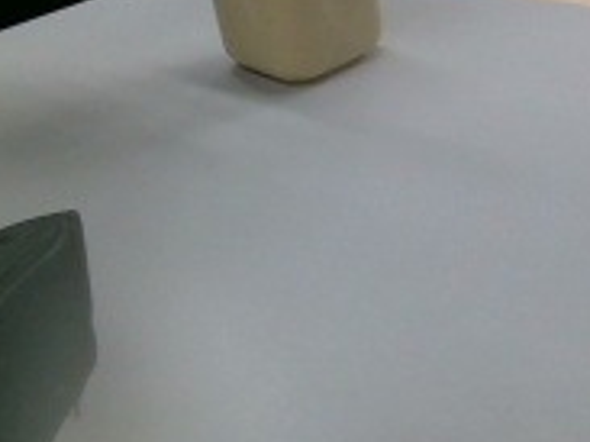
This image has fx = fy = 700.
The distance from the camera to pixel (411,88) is 391 millimeters.
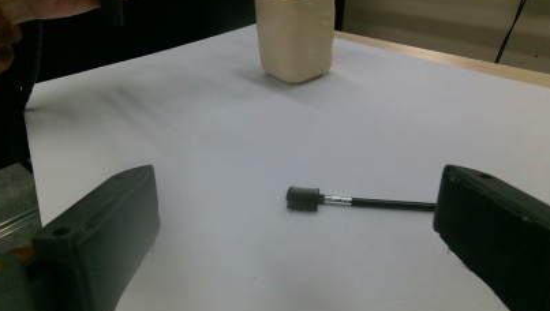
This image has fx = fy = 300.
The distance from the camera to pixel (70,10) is 331 millimeters.
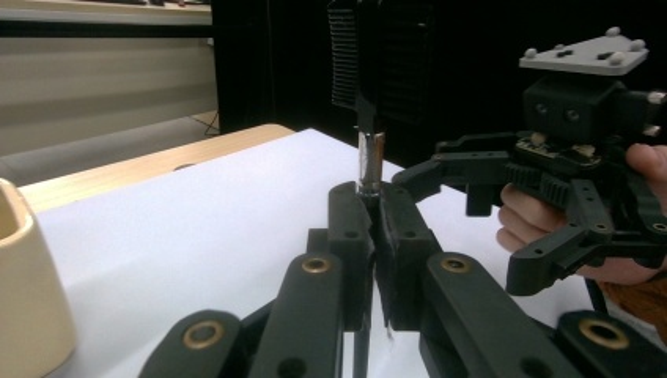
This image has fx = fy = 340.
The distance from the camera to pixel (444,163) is 232 millimeters.
